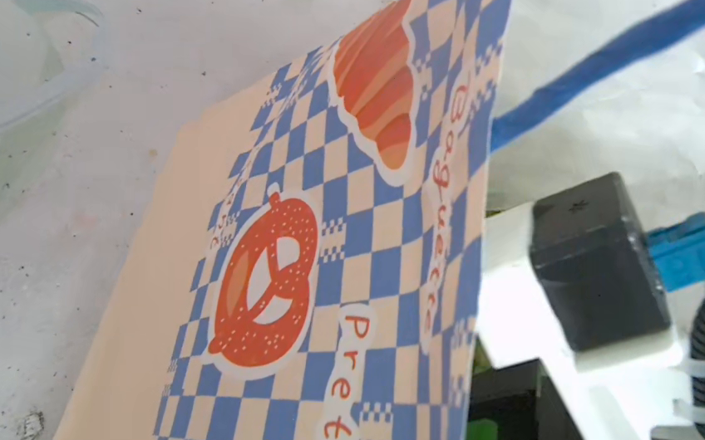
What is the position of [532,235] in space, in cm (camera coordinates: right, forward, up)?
(4.3, 12.7, -0.3)

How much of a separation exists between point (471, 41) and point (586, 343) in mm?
71

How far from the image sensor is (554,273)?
122 millimetres

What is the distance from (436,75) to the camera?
0.401 feet

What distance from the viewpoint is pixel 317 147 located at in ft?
0.545

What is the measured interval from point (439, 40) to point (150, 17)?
38.0 centimetres

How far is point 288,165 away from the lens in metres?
0.177

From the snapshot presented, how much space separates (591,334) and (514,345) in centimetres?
1.9

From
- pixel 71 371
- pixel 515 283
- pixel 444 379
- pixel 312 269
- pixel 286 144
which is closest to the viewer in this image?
pixel 444 379

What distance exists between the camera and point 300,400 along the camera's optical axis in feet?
0.456

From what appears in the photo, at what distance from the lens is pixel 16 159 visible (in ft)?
1.306

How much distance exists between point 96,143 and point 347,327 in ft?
1.097

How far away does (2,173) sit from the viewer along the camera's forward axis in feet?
1.294

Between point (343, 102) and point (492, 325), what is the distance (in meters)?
0.072

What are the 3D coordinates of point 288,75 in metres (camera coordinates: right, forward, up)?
(-0.021, 0.201, 0.048)

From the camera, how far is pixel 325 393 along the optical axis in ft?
0.436

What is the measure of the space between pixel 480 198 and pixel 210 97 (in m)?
0.375

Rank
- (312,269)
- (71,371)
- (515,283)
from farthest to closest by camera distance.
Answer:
1. (71,371)
2. (312,269)
3. (515,283)

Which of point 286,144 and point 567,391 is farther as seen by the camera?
point 286,144

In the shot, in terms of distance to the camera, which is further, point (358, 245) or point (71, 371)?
point (71, 371)

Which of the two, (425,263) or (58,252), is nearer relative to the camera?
(425,263)

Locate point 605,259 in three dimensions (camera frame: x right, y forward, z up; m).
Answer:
(0.056, 0.118, -0.008)

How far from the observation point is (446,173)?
0.359 ft
